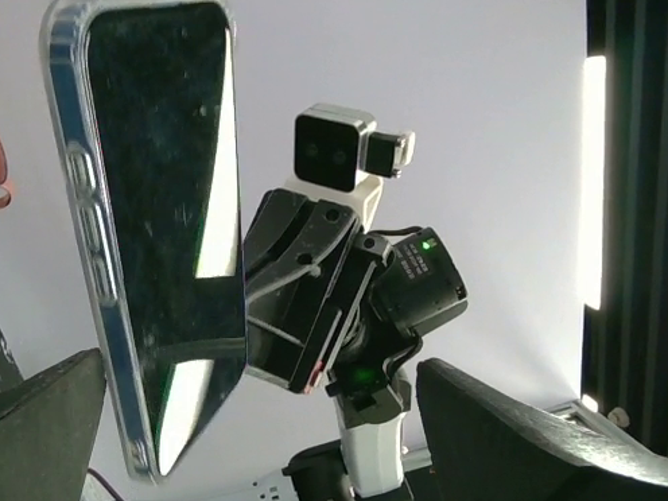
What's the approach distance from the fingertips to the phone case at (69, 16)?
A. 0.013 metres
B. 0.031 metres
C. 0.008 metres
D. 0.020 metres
B
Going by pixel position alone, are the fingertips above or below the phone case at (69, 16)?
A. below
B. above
A
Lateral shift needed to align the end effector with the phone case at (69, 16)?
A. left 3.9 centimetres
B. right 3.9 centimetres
A
